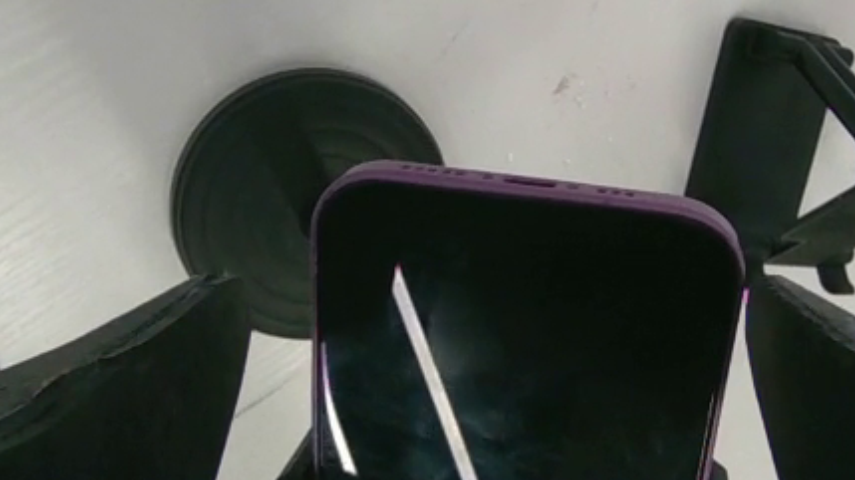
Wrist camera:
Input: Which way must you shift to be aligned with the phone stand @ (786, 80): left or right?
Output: right
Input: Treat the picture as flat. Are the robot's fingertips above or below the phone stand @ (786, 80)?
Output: below
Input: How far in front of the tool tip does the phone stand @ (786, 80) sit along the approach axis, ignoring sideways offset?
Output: approx. 23.7 cm
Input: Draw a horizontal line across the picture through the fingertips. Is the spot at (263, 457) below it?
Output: yes
